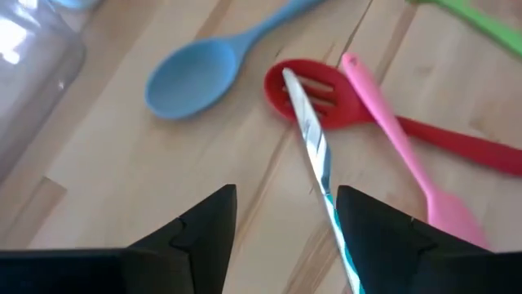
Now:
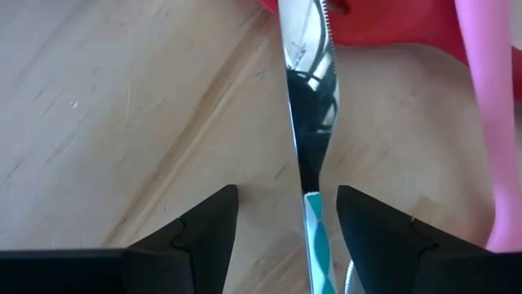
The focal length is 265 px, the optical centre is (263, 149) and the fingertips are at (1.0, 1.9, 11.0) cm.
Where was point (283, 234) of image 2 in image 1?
[318, 223]
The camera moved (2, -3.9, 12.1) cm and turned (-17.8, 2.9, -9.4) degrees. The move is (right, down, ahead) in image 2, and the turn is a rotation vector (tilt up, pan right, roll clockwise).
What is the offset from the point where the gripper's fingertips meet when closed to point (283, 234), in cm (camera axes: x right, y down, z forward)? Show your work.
Same point in image 1: (318, 223)
Lens distortion: small
With the camera's turn undone = (318, 223) rotated by (17.8, -2.9, 9.4) degrees = (297, 145)
Disparity in y = 145 - 234 = -89 px
Pixels from centre = 145 - 149 = -4 px
Depth = (focal length · move down - pixels from centre · move ahead) / disparity = (265 · (-3.9) - (-4) · 12.1) / (-89) = (-1033.5 - (-48.4)) / (-89) = -985.1 / (-89) = 11.1 cm
Right of the camera = (x - centre x) · depth / focal length = (283 - 263) · 11.1 / 265 = 0.8 cm
Down from the camera = (y - centre y) · depth / focal length = (234 - 149) · 11.1 / 265 = 3.6 cm
Offset = (right, down, depth) - fingertips = (0.8, 3.6, 11.1) - (1.0, 1.9, 11.0) = (-0.2, 1.7, 0.1) cm
Is that point where the fingertips would close? maybe
